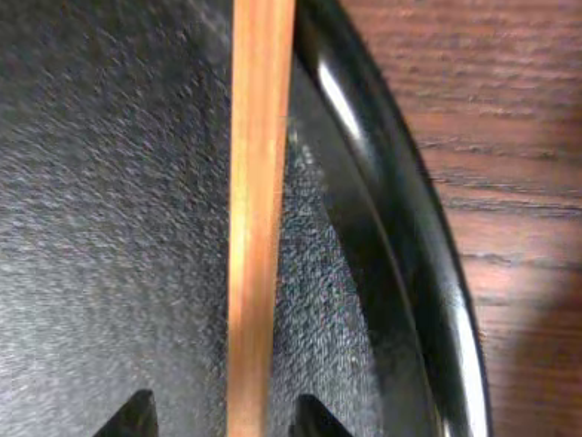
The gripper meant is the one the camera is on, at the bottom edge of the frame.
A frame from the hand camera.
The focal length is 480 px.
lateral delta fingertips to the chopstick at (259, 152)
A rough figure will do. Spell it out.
Right: six millimetres
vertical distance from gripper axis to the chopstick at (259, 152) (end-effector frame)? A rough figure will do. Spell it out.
Up: fifty-two millimetres
